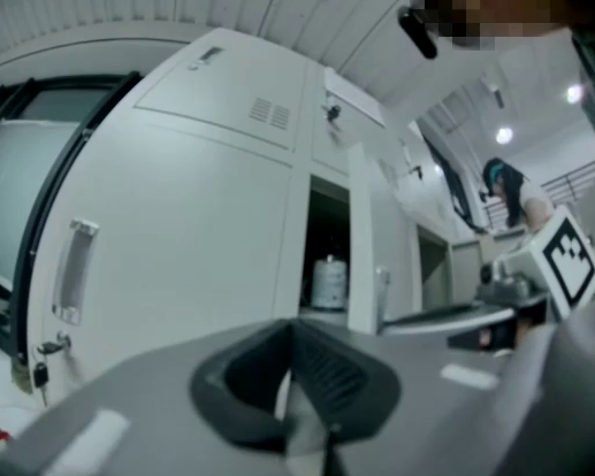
1. What depth would a depth sensor at the camera report for pixel <336, 170>?
A) 0.155 m B) 0.283 m
B
2. Pixel <189, 120> and pixel <431, 186>: how much farther off is the second one?
A) 0.149 m B) 0.298 m
B
3. Do you think pixel <409, 233> or pixel <211, 214> is closer to the camera?
A) pixel <211, 214> B) pixel <409, 233>
A
4. Estimate the distance from the camera to pixel <281, 153>.
A) 0.116 m B) 0.242 m
B
5. In this picture, how far from the camera is pixel <310, 127>?
A) 0.441 m B) 0.285 m
B
